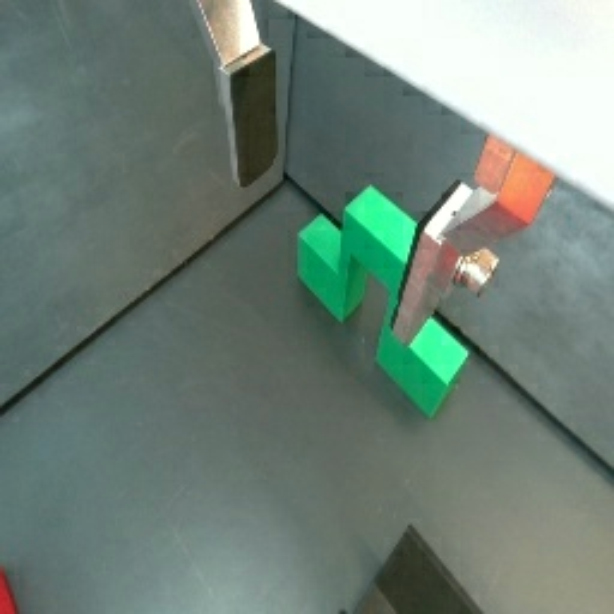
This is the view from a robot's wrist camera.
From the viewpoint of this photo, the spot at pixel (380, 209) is 28.0 centimetres away.
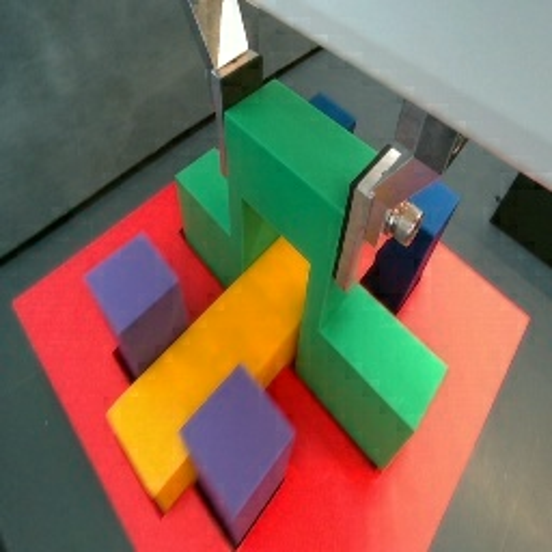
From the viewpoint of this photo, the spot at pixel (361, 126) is 39.0 centimetres away.
